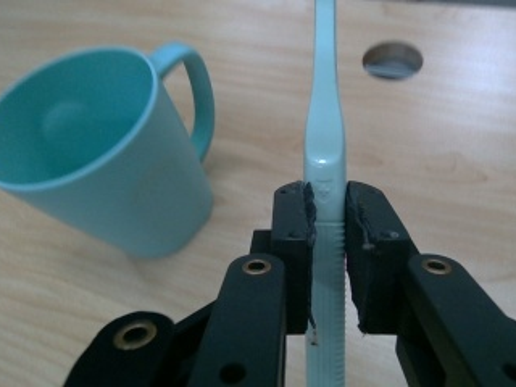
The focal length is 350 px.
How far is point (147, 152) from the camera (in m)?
0.155
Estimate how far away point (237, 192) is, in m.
0.243
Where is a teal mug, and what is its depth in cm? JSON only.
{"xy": [86, 147], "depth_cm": 20.9}
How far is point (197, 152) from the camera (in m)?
0.235
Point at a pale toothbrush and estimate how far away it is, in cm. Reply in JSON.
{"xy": [324, 137], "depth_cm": 9.6}
